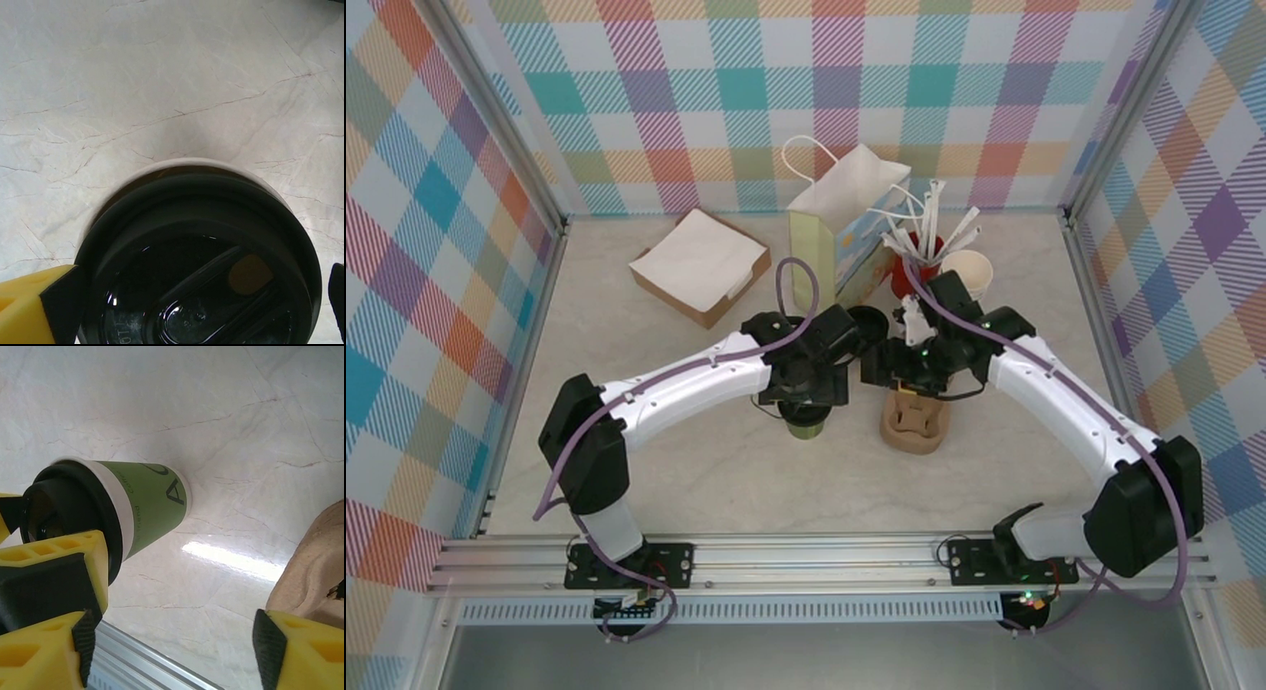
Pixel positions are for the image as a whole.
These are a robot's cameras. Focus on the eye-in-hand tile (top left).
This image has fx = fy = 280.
Input: If I'm looking through this camera, how far away is the cup at 195,265? Round it. Reply in plain English.
Output: The camera sees the cup at 195,265 at a depth of 3in.
